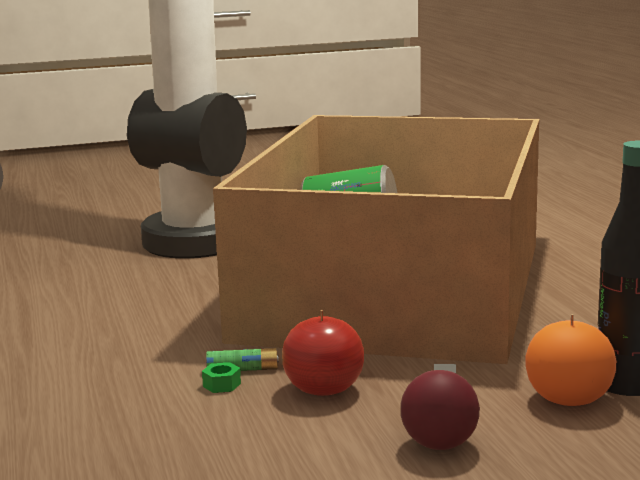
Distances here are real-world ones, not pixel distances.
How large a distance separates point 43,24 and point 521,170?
1.19m

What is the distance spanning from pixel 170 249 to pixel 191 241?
0.03m

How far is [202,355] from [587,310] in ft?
1.42

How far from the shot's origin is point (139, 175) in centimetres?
192.1

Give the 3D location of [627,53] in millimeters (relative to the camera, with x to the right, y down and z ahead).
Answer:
(883, -536, 3178)

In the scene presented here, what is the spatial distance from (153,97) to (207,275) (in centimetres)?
25.6

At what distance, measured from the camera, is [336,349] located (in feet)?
3.31

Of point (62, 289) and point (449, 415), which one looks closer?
point (449, 415)

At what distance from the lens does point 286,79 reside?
2.19 meters

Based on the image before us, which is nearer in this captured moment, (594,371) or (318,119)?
(594,371)

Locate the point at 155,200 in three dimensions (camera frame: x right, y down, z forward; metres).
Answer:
(-0.261, -0.063, 1.755)

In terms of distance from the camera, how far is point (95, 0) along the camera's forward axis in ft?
6.77

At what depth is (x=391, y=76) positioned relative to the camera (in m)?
2.25

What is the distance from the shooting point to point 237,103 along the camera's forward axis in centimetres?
147.0

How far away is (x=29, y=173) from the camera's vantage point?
1961 mm

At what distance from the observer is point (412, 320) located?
1113 millimetres

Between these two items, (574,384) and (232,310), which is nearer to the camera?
(574,384)
